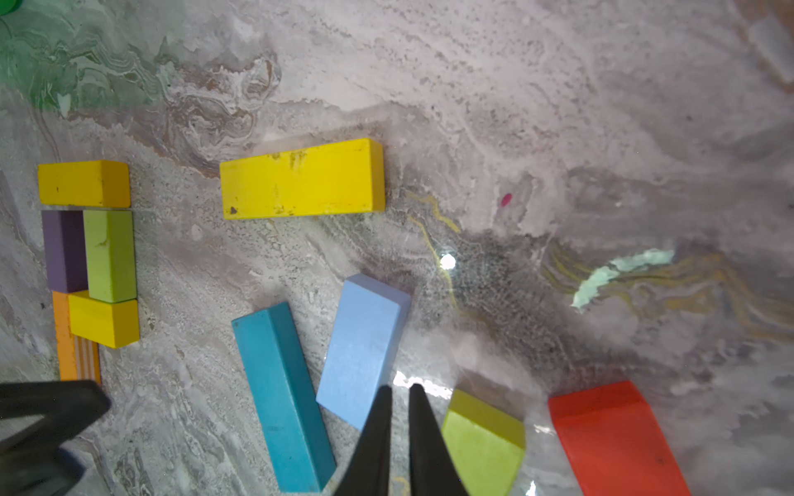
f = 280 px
<question>What distance is the lime block from the camera at?
1: 0.135 metres
2: 0.192 metres</question>
<answer>2</answer>
<question>What's the end-to-end length of the lime block?
1: 0.088 metres
2: 0.128 metres
3: 0.041 metres
4: 0.060 metres</question>
<answer>4</answer>
<question>What's the depth of the short yellow blocks in this frame?
1: 0.089 metres
2: 0.425 metres
3: 0.195 metres
4: 0.041 metres</question>
<answer>3</answer>
